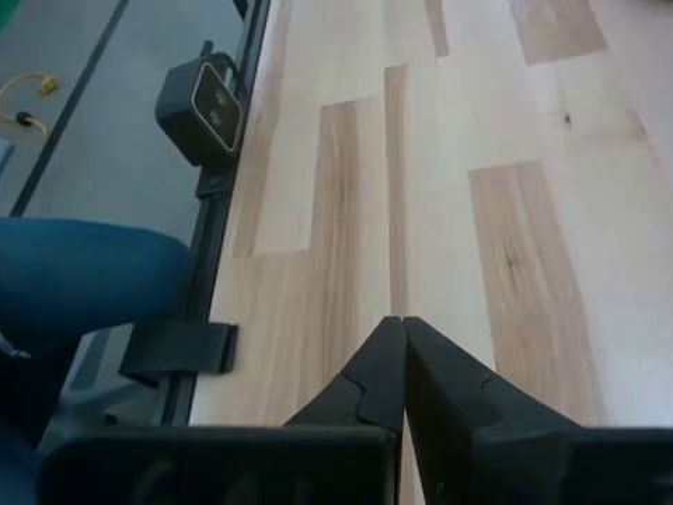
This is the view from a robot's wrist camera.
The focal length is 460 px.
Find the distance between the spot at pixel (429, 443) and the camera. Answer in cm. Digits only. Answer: 7.8
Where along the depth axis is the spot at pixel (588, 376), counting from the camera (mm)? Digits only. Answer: 173
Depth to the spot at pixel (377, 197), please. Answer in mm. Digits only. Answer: 251
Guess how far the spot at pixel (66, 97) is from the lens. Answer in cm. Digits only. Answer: 228.2
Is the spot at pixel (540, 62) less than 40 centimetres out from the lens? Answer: yes
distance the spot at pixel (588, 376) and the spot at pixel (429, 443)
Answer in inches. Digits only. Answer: 5.0
